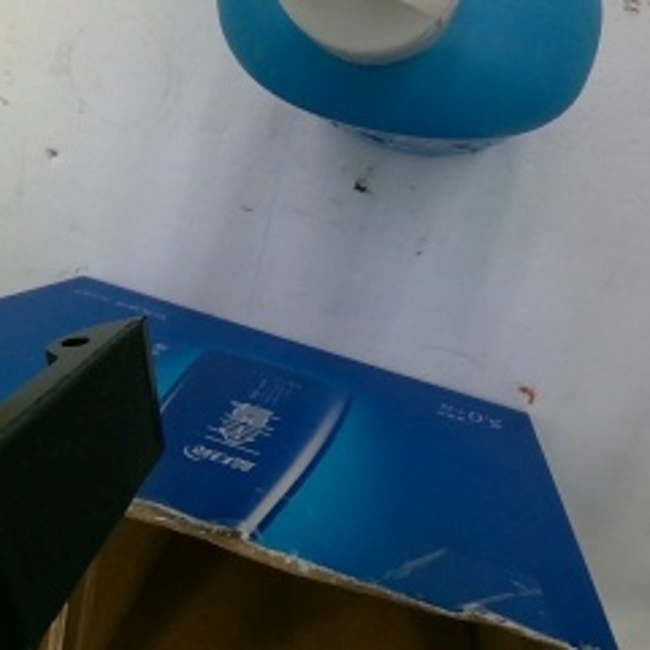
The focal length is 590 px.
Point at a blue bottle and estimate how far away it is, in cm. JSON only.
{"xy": [483, 77], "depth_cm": 11.5}
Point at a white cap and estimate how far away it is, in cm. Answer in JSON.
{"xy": [369, 33], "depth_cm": 9.5}
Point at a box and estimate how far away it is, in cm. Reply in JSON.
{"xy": [348, 521], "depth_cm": 17.0}
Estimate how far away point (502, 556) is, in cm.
17.8
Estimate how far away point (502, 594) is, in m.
0.161
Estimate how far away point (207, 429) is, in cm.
19.4
